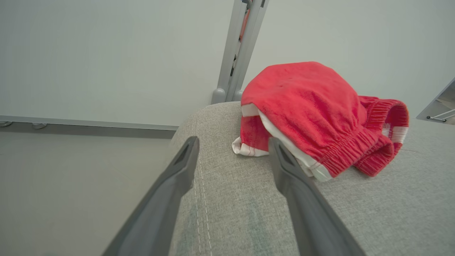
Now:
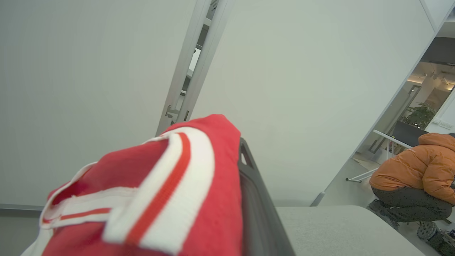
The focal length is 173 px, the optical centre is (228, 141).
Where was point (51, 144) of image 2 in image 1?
[111, 42]
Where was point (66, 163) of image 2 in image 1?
[129, 68]
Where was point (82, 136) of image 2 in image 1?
[142, 30]
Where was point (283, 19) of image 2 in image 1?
out of view
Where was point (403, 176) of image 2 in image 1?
out of view
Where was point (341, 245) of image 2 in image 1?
out of view
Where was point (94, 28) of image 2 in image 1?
out of view
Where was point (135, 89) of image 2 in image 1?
out of view
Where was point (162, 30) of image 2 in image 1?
out of view
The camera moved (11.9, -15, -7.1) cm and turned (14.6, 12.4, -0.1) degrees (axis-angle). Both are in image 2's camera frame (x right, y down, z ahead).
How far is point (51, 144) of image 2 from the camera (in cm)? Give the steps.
Match in image 1: (111, 42)
Lens distortion: too large to triangulate
Depth ~ 46.2 cm
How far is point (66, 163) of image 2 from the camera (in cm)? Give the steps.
Match in image 1: (129, 68)
Lens distortion: too large to triangulate
Depth ~ 49.8 cm
